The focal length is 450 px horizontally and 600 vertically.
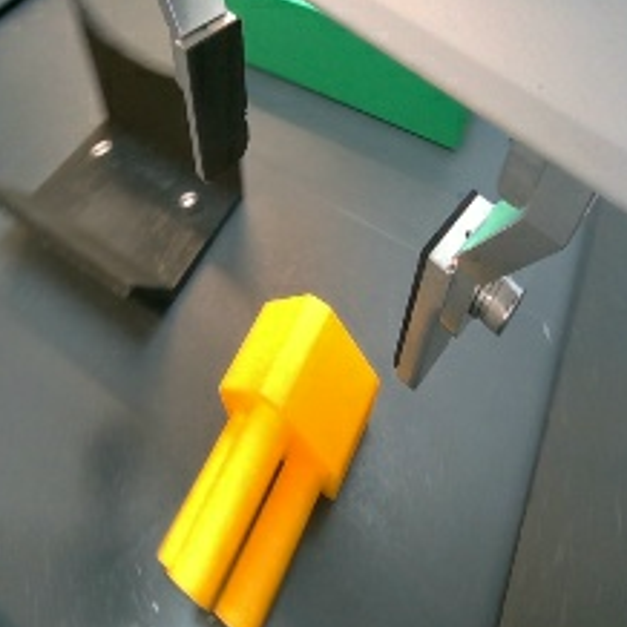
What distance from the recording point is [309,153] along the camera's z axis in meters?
0.328

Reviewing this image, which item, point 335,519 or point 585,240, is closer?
point 335,519

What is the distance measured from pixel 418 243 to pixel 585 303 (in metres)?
0.098

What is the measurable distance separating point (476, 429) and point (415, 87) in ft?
0.610

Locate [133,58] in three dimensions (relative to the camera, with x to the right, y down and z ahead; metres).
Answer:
(-0.112, -0.119, 0.274)

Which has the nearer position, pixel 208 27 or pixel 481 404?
pixel 208 27

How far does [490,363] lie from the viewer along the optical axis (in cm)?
25.6

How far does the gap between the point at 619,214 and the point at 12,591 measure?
1.206ft

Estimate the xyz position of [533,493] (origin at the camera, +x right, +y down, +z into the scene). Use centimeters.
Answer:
(10.3, 6.4, 21.4)

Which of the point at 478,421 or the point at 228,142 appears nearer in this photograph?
the point at 228,142

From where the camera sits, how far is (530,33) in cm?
6.3

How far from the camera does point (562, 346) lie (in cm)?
26.5

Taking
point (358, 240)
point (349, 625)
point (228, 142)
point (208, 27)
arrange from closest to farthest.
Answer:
point (208, 27) < point (228, 142) < point (349, 625) < point (358, 240)

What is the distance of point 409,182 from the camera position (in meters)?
0.320

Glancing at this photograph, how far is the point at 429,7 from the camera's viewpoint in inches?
2.81

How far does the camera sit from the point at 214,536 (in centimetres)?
16.0

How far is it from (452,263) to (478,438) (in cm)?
14.6

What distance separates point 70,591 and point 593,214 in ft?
1.143

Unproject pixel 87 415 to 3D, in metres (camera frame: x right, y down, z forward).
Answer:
(-0.119, 0.040, 0.228)

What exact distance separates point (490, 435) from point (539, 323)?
2.69 inches

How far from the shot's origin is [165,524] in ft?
0.677

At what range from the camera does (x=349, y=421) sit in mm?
195

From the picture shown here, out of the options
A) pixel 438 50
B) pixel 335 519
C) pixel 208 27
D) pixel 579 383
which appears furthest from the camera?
pixel 579 383
